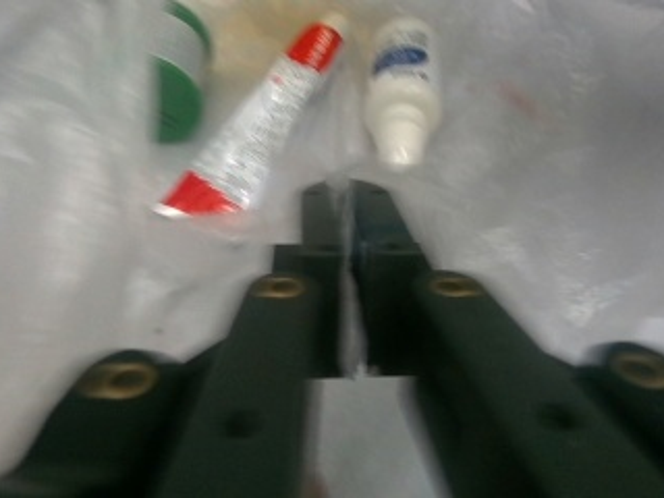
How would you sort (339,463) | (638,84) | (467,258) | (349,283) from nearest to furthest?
(349,283) → (339,463) → (467,258) → (638,84)

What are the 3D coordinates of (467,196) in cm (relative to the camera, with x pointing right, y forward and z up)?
(5.2, 17.5, 2.0)

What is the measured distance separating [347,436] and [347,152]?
0.345 feet

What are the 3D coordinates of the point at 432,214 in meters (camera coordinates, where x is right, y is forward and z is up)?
(0.037, 0.169, 0.013)

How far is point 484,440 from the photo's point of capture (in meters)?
0.055

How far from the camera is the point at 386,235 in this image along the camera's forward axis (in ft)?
0.302

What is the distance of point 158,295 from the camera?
13.9 cm

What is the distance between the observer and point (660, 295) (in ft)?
0.509

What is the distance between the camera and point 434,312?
0.072 meters

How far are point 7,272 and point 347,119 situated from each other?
13.5cm

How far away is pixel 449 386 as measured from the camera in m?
0.065

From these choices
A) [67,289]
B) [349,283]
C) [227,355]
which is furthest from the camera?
[67,289]

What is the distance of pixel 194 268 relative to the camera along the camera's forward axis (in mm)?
145

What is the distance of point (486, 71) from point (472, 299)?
183mm

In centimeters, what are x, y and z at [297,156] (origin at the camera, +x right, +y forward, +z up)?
(-1.3, 17.4, 3.6)

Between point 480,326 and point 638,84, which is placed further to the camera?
point 638,84

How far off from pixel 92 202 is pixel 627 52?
26.4 cm

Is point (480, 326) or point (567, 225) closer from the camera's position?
point (480, 326)

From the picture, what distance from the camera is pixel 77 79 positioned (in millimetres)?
198

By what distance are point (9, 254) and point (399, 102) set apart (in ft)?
0.478

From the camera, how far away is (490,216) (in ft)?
0.558

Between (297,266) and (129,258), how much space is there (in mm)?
83

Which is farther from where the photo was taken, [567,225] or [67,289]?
[567,225]
